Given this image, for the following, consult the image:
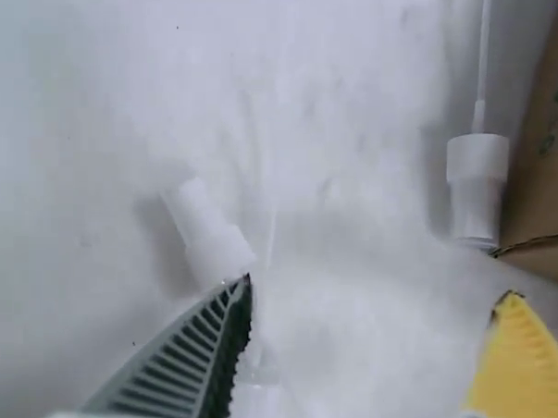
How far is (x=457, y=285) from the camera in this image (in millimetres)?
164

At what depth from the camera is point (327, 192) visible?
163 mm

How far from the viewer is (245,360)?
0.154 meters

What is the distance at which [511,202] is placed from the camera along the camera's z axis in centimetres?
16.5

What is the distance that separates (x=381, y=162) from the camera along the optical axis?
0.547ft

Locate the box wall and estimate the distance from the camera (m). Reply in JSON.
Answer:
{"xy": [549, 118], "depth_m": 0.162}

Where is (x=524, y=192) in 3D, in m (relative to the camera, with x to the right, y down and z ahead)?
(0.092, -0.006, 0.160)

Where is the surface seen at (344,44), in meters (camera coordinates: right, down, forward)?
(0.026, -0.066, 0.170)

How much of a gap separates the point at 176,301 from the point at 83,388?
4.3 centimetres

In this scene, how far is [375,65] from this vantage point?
0.560 feet

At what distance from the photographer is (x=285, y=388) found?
154 millimetres

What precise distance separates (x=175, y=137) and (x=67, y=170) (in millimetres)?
41

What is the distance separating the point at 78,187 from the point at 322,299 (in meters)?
0.100

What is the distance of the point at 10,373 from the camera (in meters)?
0.145
